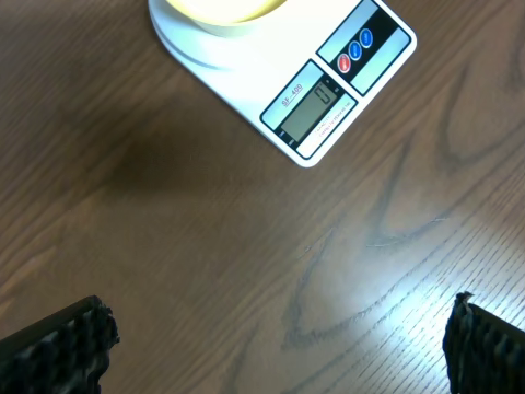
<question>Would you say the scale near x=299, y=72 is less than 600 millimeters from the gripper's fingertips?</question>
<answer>Yes.</answer>
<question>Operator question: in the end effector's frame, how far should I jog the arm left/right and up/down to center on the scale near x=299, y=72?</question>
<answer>14 millimeters to the right / 35 millimeters up.</answer>
